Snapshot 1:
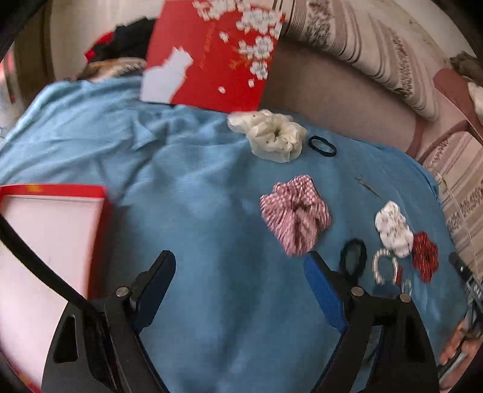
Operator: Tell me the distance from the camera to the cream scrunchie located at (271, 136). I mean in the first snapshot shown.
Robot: 25.4 cm.
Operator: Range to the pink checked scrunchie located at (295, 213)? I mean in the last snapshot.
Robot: 17.7 cm.
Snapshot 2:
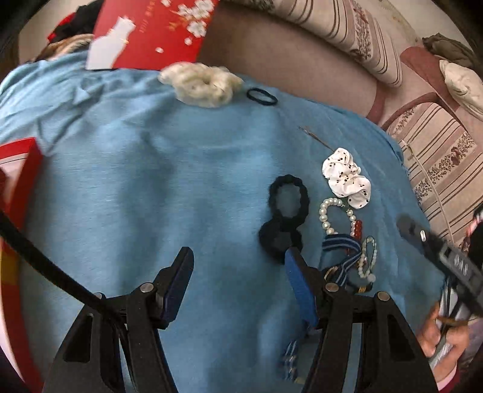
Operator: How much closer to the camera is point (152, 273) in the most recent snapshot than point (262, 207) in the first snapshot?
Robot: 7.2 cm.
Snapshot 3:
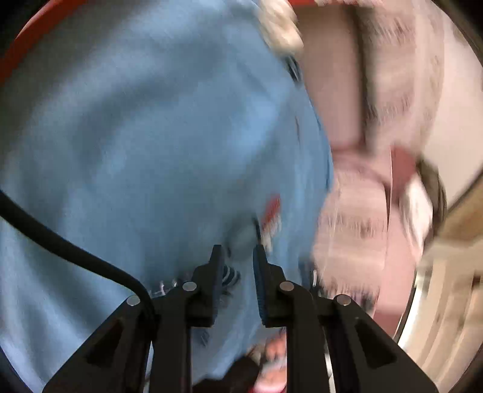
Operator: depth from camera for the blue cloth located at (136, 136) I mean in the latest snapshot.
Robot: 9.4 cm.
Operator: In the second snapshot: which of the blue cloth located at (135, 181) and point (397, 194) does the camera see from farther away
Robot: Point (397, 194).
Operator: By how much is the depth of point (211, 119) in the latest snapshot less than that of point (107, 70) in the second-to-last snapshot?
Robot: 7.0 cm.
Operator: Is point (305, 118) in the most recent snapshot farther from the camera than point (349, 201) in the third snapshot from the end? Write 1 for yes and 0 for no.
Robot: 1
